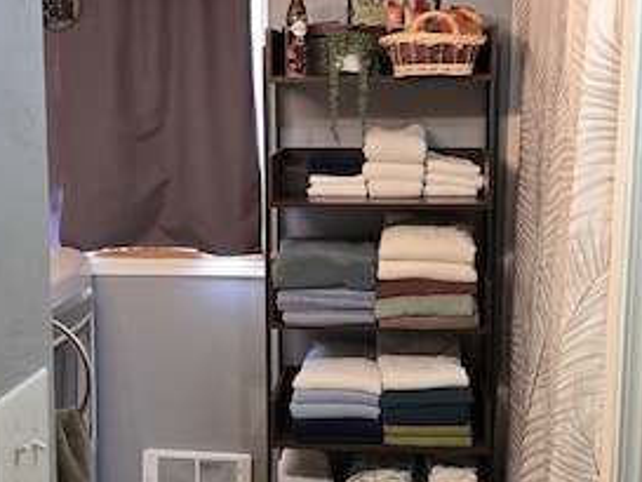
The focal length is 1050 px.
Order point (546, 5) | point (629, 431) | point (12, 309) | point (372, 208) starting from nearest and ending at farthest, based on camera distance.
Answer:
point (12, 309) < point (629, 431) < point (546, 5) < point (372, 208)

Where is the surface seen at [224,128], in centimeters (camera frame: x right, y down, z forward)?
(-31, -36, 335)

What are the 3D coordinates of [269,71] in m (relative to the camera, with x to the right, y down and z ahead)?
(-0.15, -0.49, 3.02)

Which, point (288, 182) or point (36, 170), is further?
point (288, 182)

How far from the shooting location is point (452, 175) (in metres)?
2.99

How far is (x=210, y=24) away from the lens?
10.8 ft

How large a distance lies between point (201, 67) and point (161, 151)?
0.99ft

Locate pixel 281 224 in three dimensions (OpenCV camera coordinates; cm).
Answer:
(-13, -5, 337)

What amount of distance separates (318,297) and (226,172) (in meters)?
0.59

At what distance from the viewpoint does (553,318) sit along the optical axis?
6.61 feet

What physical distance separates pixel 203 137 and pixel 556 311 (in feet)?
5.43

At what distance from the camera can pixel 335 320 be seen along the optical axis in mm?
3024

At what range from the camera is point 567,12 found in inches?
77.4

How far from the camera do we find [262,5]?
3.31 meters

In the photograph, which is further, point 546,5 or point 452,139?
point 452,139

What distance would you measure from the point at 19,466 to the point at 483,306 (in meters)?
2.24

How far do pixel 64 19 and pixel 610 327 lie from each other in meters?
2.06

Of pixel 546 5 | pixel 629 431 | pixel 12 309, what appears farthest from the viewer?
pixel 546 5

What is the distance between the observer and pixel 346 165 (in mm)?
3060

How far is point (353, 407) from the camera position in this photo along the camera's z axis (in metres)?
3.01

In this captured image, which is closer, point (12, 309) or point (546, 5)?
point (12, 309)

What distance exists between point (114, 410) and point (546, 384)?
1.80 m

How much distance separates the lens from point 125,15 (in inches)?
131
